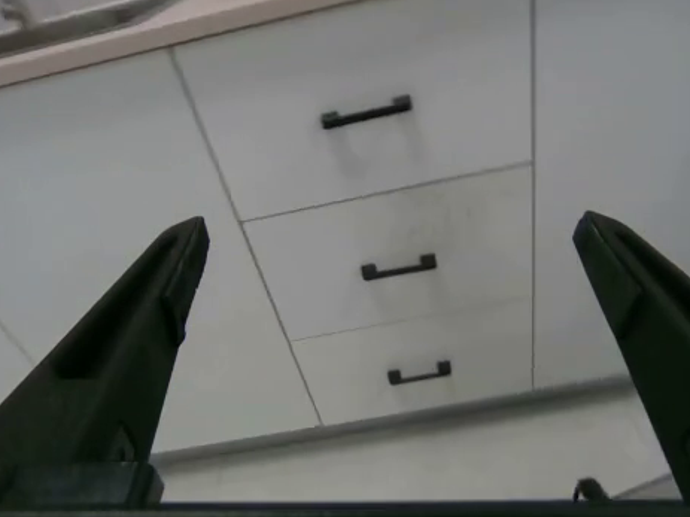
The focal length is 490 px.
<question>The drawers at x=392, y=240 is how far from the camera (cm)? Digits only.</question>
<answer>64.6</answer>
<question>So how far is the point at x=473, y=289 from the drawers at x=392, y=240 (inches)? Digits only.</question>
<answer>5.8</answer>
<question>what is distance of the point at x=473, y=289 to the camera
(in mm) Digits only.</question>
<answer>696</answer>
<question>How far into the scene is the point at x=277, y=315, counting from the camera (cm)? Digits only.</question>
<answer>71.3</answer>
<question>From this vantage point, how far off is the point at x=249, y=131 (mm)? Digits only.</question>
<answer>562</answer>
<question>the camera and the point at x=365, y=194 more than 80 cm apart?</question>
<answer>nope</answer>
